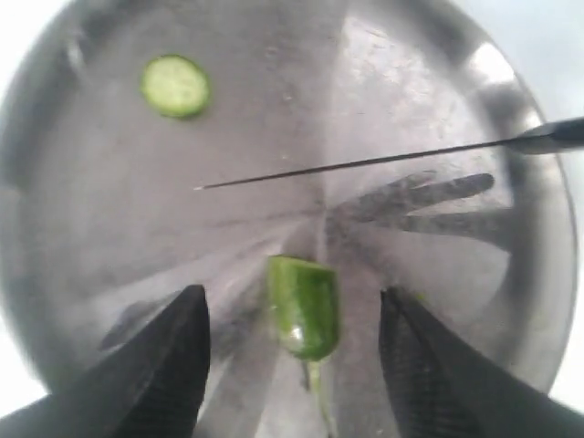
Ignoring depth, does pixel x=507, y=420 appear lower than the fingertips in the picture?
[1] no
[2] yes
2
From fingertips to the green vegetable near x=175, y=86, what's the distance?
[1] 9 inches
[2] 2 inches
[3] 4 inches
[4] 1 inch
3
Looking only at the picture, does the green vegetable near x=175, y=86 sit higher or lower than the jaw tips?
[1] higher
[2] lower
1
